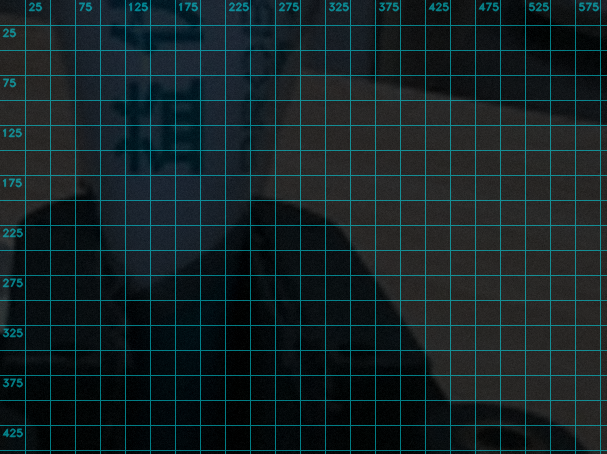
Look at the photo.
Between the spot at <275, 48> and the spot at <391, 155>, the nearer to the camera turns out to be the spot at <275, 48>.
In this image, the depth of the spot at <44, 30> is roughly 46.8 cm.
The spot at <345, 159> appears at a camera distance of 37.8 cm.
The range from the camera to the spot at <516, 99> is 171.8 cm.
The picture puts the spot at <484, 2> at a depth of 198.1 cm.
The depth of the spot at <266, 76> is 8.8 cm.
